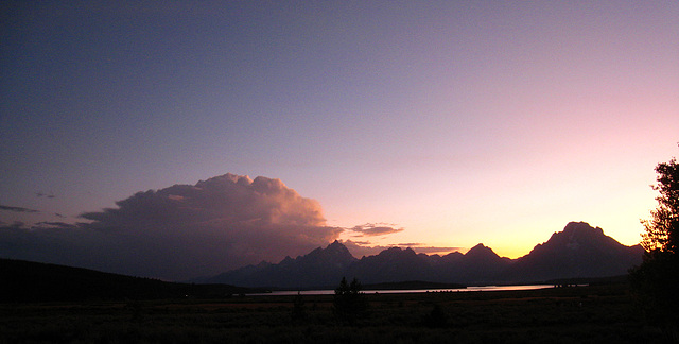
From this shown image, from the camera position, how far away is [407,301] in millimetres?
75812

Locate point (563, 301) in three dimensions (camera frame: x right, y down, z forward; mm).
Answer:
(34692, 19930, 58000)

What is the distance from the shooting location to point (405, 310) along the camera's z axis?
46344 mm

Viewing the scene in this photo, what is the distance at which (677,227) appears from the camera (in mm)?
14883

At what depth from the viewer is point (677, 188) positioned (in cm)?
1523

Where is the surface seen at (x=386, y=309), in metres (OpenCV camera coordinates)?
(6.24, 18.16, 49.59)

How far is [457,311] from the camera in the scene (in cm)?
4166

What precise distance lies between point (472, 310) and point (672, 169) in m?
31.6

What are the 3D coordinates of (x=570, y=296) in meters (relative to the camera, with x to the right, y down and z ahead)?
(44.90, 24.26, 73.00)

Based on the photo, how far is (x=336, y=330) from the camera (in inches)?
939

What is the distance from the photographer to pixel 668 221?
15336 mm

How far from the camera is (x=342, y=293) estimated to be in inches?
1239

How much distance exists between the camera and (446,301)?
71.4 metres

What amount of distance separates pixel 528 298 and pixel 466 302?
1609 centimetres
